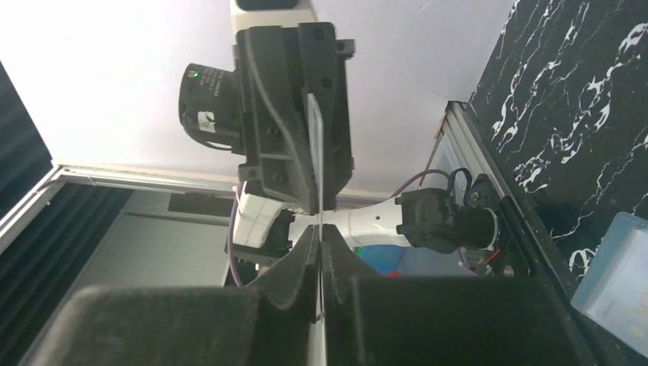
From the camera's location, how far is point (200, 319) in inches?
1.38

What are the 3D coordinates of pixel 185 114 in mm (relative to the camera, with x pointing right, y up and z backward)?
(-115, 57, -276)

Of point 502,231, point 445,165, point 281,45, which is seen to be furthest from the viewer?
point 445,165

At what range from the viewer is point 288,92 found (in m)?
0.184

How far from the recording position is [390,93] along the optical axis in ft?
2.295

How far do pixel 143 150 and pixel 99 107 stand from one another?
0.429ft

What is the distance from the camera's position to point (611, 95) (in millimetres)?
330

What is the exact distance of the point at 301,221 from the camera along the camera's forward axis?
55.6 cm

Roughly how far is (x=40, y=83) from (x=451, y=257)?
932 mm

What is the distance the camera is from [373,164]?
2.726 feet

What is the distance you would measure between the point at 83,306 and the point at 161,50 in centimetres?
73.1

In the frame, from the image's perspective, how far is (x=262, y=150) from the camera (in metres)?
0.207

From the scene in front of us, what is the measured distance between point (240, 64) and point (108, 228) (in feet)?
11.264

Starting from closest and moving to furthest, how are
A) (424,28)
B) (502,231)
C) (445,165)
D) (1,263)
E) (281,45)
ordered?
(281,45) < (502,231) < (424,28) < (445,165) < (1,263)

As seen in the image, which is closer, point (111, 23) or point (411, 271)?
point (111, 23)

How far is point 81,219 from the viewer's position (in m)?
2.822

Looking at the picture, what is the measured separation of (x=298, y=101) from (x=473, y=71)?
0.595 metres

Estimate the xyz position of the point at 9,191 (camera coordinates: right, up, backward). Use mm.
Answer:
(-2154, -58, -2254)

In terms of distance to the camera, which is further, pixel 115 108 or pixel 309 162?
pixel 115 108

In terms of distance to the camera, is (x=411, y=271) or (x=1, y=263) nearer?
(x=411, y=271)

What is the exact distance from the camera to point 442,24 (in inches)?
23.64

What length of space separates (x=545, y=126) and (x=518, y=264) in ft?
0.605

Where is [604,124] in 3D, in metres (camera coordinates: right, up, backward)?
(0.287, 0.060, -0.334)
